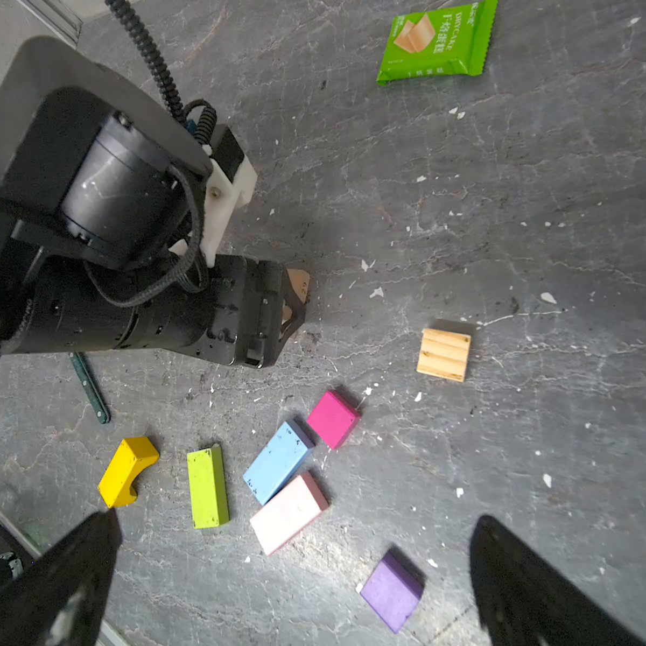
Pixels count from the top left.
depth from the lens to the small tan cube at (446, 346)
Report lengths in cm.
24.2 centimeters.
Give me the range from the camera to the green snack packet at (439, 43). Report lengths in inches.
10.9 inches or so.
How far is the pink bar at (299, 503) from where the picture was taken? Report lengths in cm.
Its depth is about 27.3 centimeters.
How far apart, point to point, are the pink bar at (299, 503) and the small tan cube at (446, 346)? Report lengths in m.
I get 0.153 meters.
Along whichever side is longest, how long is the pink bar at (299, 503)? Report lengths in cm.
6.3 centimeters or so.
